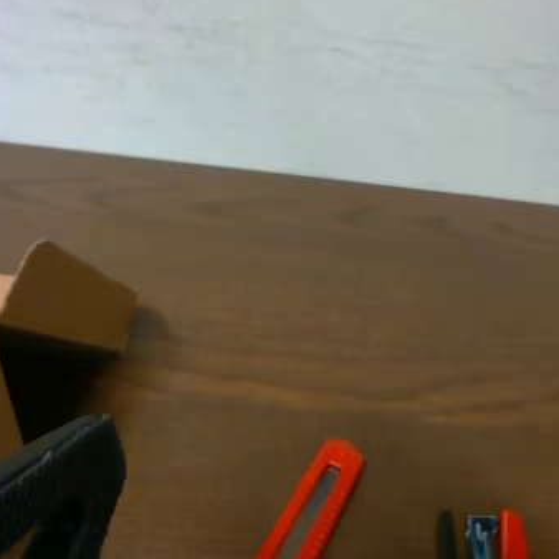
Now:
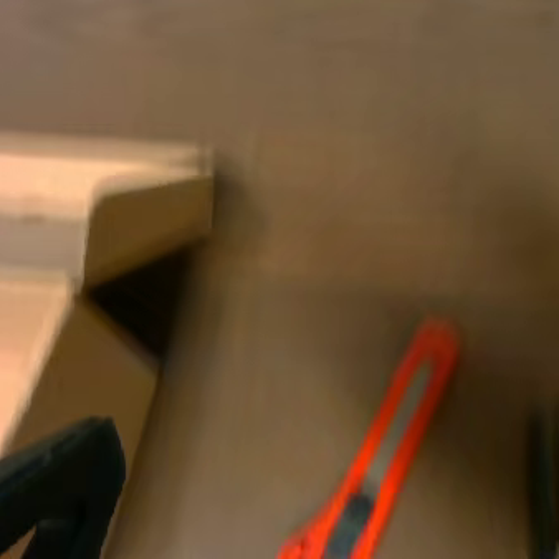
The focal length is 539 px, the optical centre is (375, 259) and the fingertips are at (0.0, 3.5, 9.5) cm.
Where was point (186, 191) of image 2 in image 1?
[113, 291]
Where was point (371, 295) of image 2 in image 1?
[277, 413]
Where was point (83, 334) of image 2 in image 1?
out of view
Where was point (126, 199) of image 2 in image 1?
[60, 258]
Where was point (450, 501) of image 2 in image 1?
out of view
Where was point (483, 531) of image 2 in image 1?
out of view
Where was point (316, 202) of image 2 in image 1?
[231, 334]
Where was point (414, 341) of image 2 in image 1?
[319, 454]
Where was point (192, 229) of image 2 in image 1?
[109, 336]
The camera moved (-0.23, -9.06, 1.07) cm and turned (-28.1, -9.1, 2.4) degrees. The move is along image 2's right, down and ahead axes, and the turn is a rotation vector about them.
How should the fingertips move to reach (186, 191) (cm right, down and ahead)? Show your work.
Match in image 1: (113, 291)
Lens distortion: small
With the camera's turn undone = (113, 291) rotated by (28.1, 9.1, -2.4) degrees = (191, 28)
Shift in y = 28 - 191 = -163 px
Pixels from centre = 28 - 259 = -231 px
Depth = (focal length * move down - pixels from centre * move ahead) / shift = (539 * (-9.06) - (-231) * 1.07) / (-163) = (-4883.34 - (-247.17)) / (-163) = -4636.17 / (-163) = 28.4 cm
Right of the camera = (x - centre x) * depth / focal length = (186 - 375) * 28.4 / 539 = -10.0 cm
Down from the camera = (y - centre y) * depth / focal length = (191 - 259) * 28.4 / 539 = -3.6 cm
From the fingertips = (right, down, depth) - fingertips = (-10.0, -3.6, 28.4) - (0.0, 3.5, 9.5) = (-10.0, -7.1, 18.9) cm
Is that point where the fingertips would close? no
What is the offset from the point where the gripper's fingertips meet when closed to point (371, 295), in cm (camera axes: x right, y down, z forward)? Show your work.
Match in image 1: (277, 413)
Lens distortion: small
With the camera's turn undone = (277, 413) rotated by (28.1, 9.1, -2.4) degrees = (367, 144)
Shift in y = 144 - 295 = -151 px
Pixels from centre = 144 - 259 = -115 px
Depth = (focal length * move down - pixels from centre * move ahead) / shift = (539 * (-9.06) - (-115) * 1.07) / (-151) = (-4883.34 - (-123.05)) / (-151) = -4760.29 / (-151) = 31.5 cm
Right of the camera = (x - centre x) * depth / focal length = (371 - 375) * 31.5 / 539 = -0.2 cm
Down from the camera = (y - centre y) * depth / focal length = (295 - 259) * 31.5 / 539 = 2.1 cm
From the fingertips = (right, down, depth) - fingertips = (-0.2, 2.1, 31.5) - (0.0, 3.5, 9.5) = (-0.2, -1.4, 22.0) cm
Is that point where the fingertips would close? no
